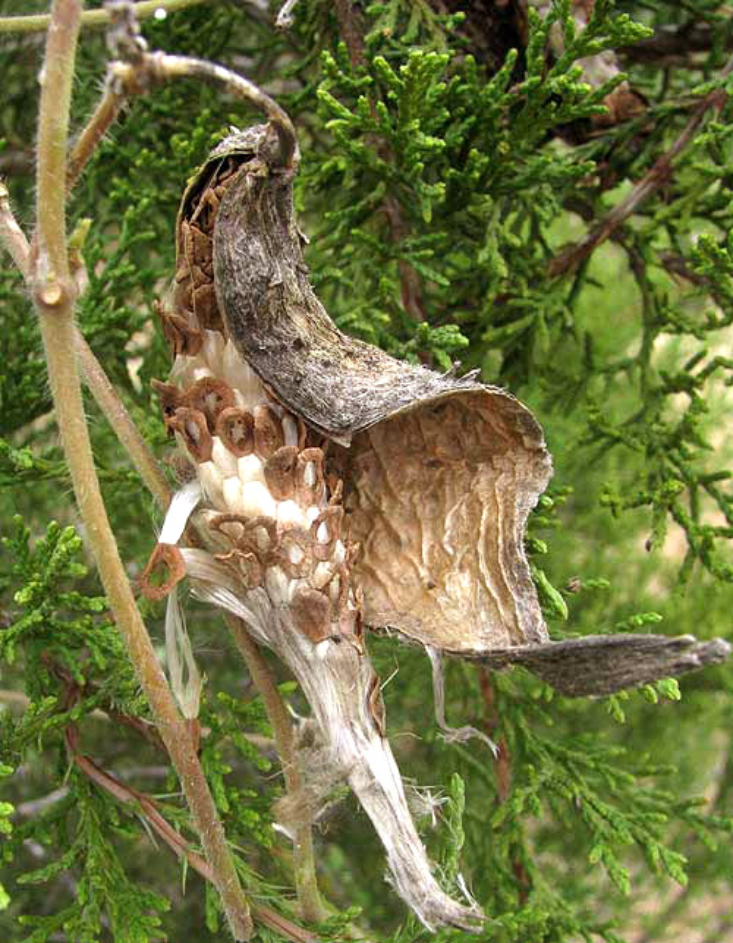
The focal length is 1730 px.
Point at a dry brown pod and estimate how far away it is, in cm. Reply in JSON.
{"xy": [358, 494], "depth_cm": 24.9}
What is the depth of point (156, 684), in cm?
23.2
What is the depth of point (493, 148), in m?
0.314
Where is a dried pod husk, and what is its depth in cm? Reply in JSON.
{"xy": [390, 437], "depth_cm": 25.0}
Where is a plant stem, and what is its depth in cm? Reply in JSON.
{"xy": [289, 769], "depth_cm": 24.2}
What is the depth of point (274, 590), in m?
0.228
